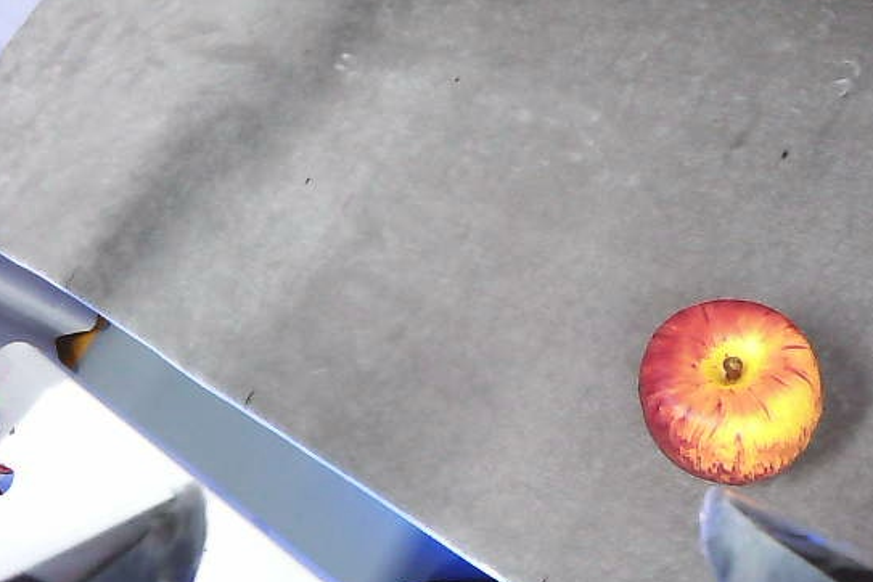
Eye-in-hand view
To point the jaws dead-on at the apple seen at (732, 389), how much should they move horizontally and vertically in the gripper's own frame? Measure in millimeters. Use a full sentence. It's 103mm to the right and 34mm down in the gripper's frame.
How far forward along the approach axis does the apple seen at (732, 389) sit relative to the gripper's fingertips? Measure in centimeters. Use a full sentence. Along where the gripper points, the separation between its tips and the apple seen at (732, 389) is 13.7cm.
